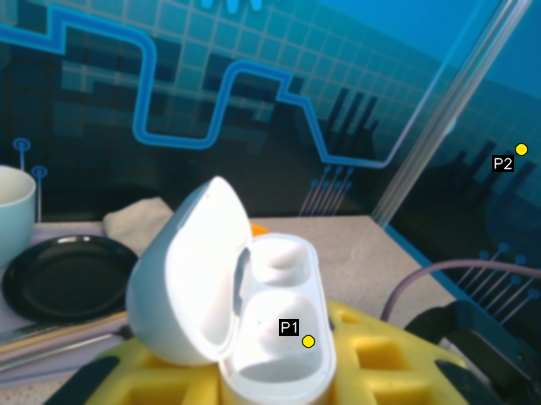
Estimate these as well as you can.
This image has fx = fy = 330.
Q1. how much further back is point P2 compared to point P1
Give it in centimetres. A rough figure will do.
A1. 60 centimetres

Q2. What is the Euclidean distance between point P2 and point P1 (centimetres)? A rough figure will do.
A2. 79 centimetres

